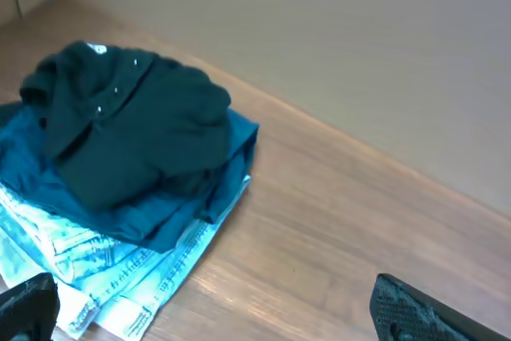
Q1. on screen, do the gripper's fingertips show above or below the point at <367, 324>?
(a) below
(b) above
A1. (b) above

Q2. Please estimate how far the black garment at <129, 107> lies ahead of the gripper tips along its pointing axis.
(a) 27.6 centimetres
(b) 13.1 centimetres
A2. (a) 27.6 centimetres

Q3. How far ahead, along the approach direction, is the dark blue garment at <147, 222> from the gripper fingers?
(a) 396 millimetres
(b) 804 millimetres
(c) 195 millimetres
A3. (c) 195 millimetres

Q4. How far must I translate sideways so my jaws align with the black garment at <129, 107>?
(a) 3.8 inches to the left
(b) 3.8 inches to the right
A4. (a) 3.8 inches to the left

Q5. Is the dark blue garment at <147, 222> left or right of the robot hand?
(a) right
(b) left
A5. (b) left

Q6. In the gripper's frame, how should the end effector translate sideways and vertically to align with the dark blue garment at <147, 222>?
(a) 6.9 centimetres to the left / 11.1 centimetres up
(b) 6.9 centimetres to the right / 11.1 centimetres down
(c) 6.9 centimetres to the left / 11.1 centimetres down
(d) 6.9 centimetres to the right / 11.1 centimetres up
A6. (c) 6.9 centimetres to the left / 11.1 centimetres down

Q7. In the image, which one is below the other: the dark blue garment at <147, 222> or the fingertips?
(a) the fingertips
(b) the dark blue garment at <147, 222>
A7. (a) the fingertips

